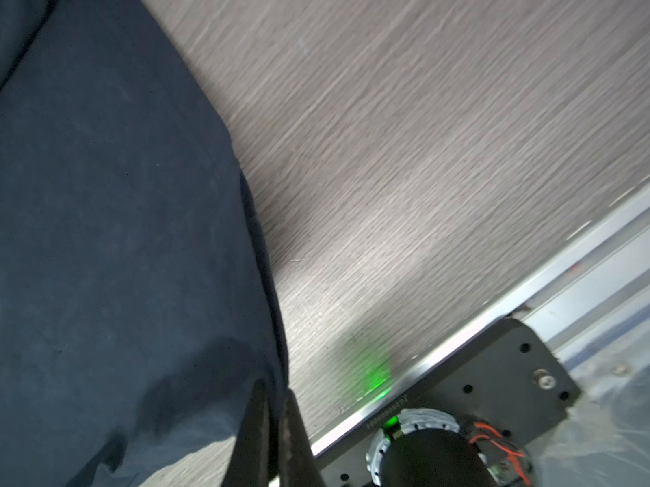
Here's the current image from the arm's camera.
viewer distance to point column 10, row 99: 0.129 m
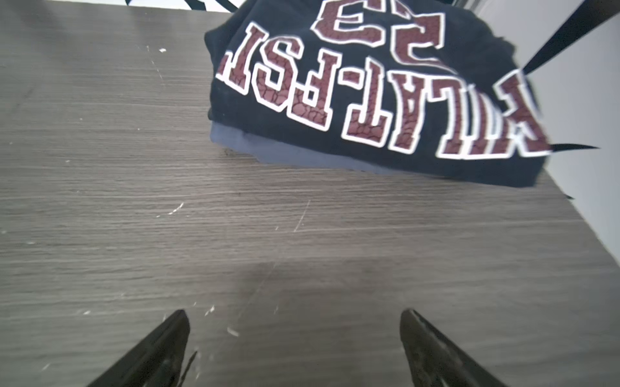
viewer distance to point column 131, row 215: 0.154 m
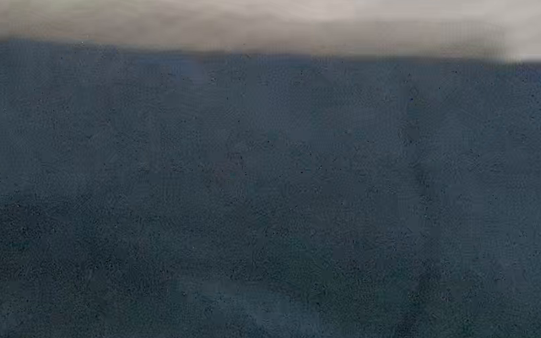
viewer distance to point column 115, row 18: 0.075 m
